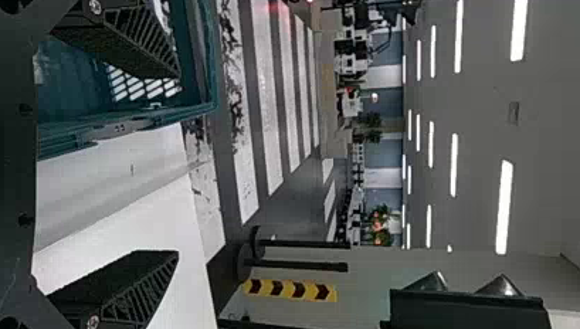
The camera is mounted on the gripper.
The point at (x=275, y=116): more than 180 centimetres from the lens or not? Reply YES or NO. YES
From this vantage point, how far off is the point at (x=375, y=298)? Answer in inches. 92.4
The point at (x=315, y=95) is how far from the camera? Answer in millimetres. 6160
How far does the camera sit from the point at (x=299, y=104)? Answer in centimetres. 477.4
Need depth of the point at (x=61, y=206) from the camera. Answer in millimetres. 353
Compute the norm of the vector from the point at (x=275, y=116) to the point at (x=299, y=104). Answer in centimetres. 128.1
